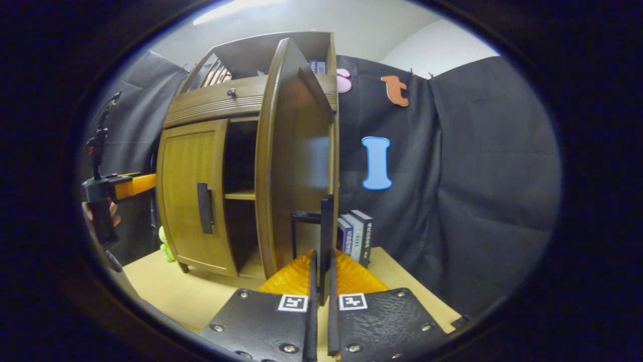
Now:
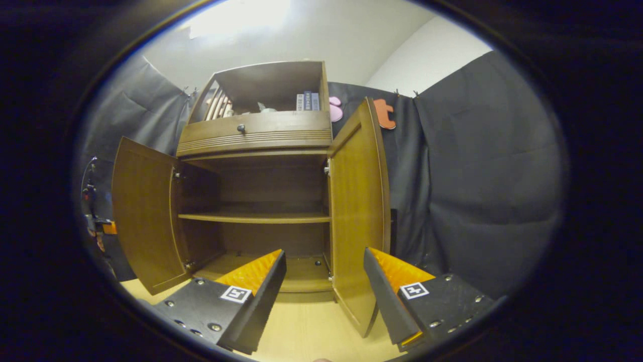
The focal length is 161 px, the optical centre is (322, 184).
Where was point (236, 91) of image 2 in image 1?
[235, 63]
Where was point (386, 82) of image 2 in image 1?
[402, 61]
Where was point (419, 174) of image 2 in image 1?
[430, 157]
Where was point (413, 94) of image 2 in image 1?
[428, 76]
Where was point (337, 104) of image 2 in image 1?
[346, 76]
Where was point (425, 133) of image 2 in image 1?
[439, 116]
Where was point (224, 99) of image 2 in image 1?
[222, 71]
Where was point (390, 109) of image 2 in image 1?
[403, 87]
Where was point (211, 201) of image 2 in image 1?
hidden
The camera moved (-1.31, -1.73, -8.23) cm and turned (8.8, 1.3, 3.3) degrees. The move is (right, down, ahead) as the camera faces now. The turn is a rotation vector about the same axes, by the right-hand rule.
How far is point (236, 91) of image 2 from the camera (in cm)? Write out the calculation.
In image 1: (235, 63)
Lens distortion: too large to triangulate
Depth: about 72.0 cm
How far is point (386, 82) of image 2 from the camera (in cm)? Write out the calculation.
In image 1: (402, 61)
Lens distortion: too large to triangulate
Depth: about 166.9 cm
